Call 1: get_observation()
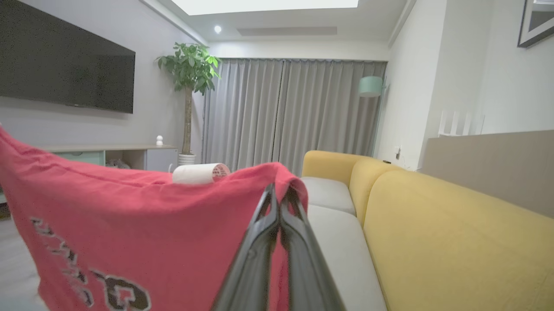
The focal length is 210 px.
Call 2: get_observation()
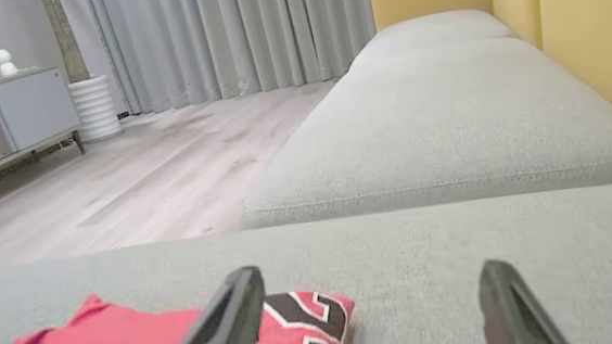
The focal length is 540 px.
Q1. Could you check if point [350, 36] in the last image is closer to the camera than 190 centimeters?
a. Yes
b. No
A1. b.

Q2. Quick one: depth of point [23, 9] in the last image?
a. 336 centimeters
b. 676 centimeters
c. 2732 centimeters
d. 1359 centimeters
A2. a.

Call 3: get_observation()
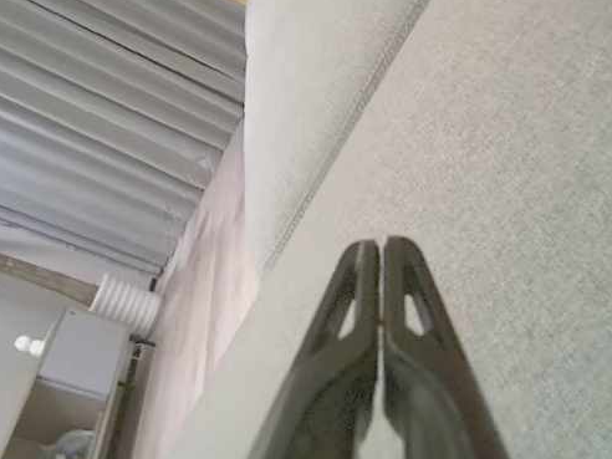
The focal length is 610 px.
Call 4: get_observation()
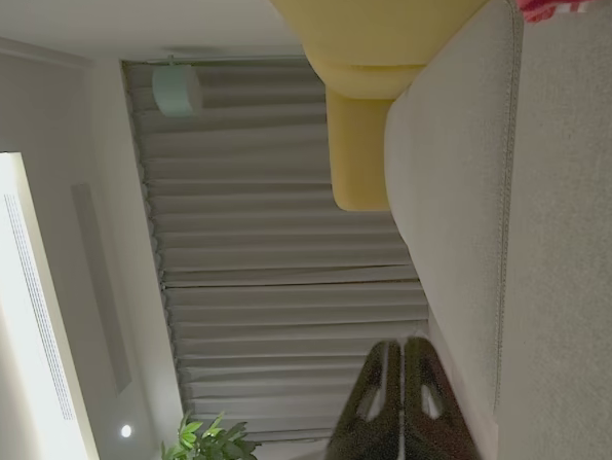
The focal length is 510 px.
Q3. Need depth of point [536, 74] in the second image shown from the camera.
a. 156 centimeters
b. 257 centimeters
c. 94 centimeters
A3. c.

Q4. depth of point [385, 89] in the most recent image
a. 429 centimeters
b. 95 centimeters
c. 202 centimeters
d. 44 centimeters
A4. c.

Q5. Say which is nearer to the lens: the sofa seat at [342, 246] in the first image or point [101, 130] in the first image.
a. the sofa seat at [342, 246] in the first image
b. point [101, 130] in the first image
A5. a.

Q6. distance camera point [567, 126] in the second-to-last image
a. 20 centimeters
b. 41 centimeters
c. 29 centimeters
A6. a.

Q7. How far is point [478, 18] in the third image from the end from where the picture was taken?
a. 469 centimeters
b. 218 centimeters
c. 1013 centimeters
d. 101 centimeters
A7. b.

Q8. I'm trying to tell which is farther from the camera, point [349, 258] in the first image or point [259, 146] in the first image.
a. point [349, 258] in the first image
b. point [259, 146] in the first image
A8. b.

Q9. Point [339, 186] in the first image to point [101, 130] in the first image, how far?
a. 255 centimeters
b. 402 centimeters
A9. a.

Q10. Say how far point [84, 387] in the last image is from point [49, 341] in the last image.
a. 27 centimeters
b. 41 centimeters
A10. b.

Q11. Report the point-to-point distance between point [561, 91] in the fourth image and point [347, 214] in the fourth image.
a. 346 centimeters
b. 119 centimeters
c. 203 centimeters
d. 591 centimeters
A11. a.

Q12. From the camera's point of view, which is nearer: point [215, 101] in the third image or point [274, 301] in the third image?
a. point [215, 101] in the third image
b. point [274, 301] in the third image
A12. b.

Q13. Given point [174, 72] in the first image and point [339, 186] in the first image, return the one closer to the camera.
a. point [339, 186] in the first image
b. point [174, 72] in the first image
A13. a.

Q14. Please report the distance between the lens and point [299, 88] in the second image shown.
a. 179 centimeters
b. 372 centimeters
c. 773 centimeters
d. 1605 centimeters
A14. b.

